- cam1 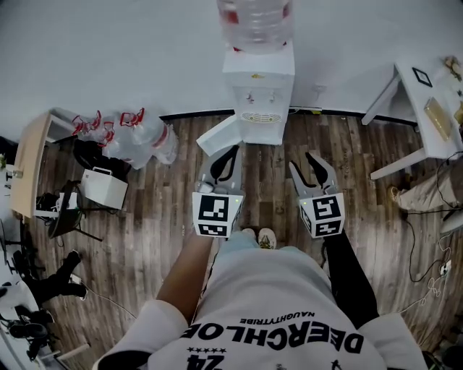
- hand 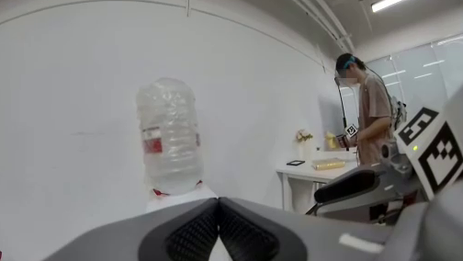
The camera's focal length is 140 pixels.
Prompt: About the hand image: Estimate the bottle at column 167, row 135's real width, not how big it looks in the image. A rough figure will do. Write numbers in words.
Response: Twenty-four centimetres.

